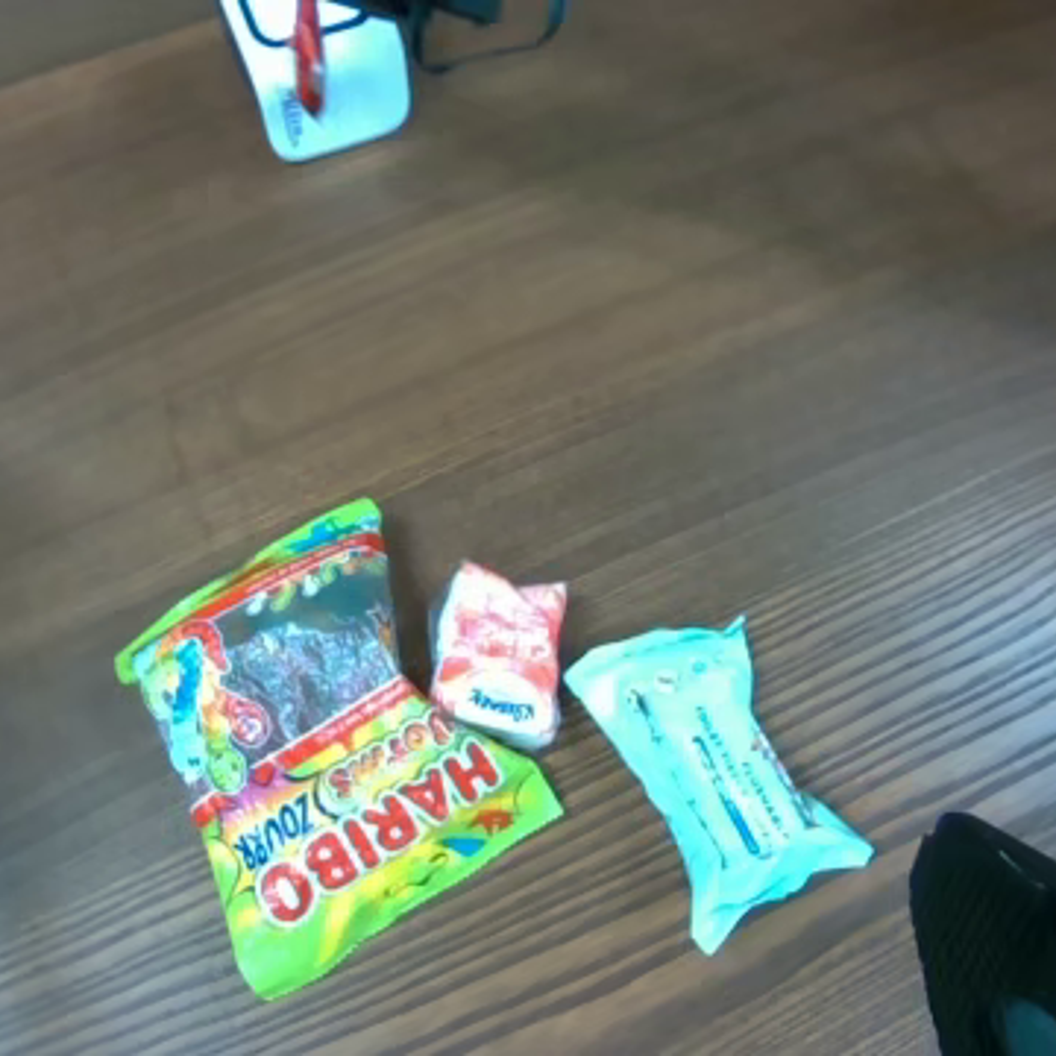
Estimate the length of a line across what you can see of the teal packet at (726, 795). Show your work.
Physical size: about 11.6 cm
Opposite edges: (636, 638), (783, 895)
Apparent size = sqrt((783 - 636)^2 + (895 - 638)^2) = 296 px
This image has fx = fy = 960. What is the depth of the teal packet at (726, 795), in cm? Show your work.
Distance = focal length * physical size / apparent size = 960 * 11.6 / 296 = 37.6 cm
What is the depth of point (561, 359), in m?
0.509
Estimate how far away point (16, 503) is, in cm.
48.0
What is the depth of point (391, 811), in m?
0.381
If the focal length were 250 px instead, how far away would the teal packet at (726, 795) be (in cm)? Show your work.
Distance = focal length * physical size / apparent size = 250 * 11.6 / 296 = 9.8 cm
